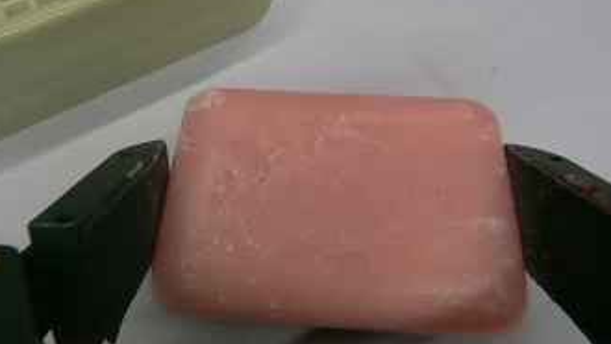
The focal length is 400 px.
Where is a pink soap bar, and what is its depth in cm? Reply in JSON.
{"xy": [339, 217], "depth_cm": 7.6}
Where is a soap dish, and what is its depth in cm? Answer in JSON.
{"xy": [54, 6], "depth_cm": 10.5}
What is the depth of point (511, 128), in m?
0.12
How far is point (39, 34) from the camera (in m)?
0.10
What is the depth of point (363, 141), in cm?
8.2
